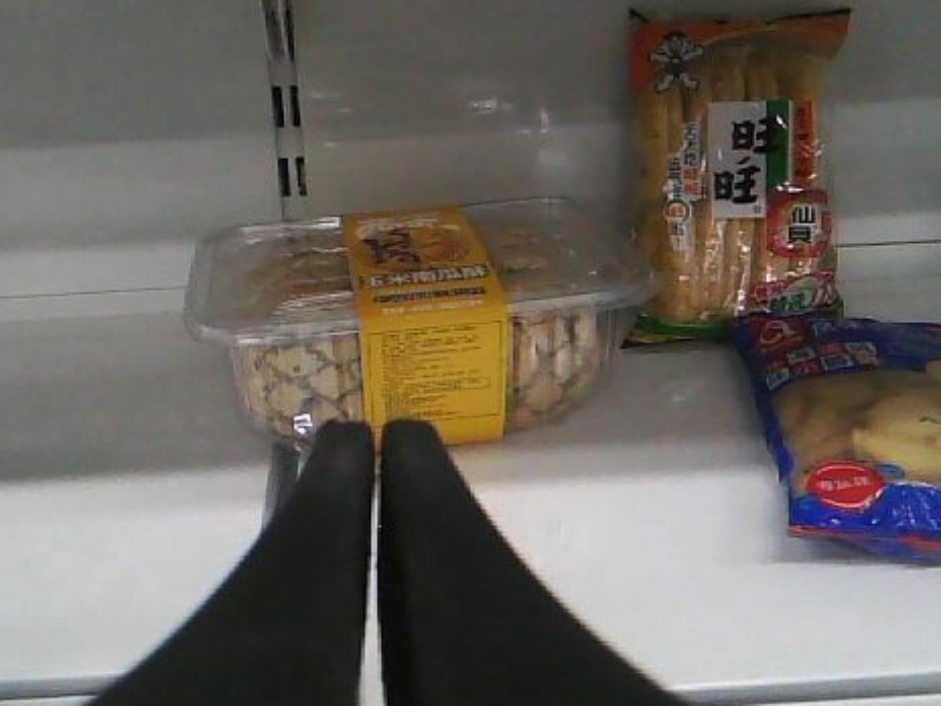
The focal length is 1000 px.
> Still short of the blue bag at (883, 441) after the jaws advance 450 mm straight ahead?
No.
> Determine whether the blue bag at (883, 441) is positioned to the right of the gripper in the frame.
Yes.
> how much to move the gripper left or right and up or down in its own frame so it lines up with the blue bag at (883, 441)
221 mm to the right, then 166 mm down.
